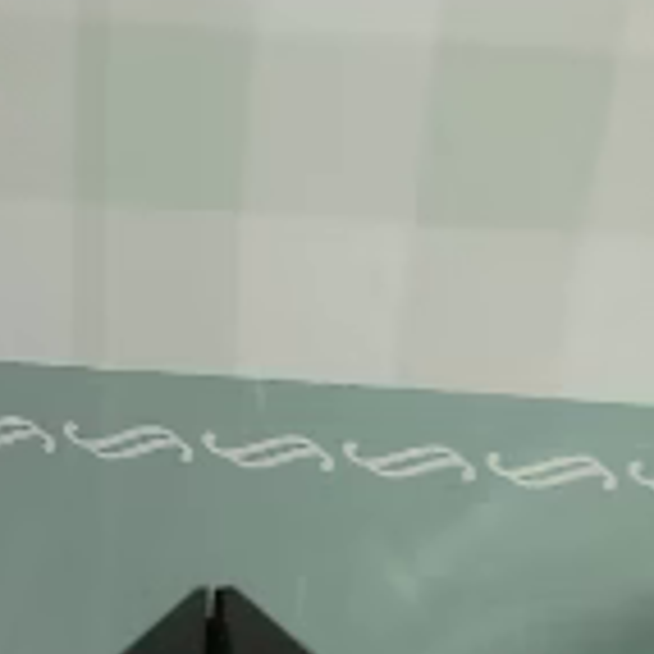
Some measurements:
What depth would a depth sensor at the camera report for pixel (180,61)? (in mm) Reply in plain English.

Roughly 246mm from the viewpoint.

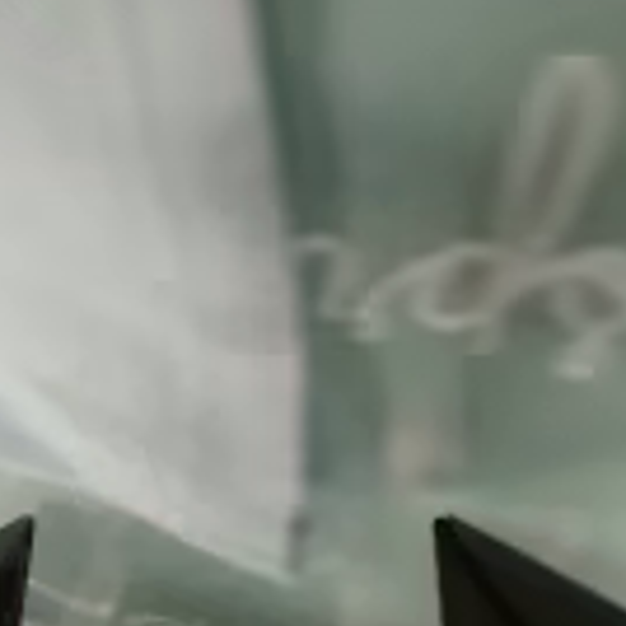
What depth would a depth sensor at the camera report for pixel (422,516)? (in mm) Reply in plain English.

Roughly 190mm from the viewpoint.

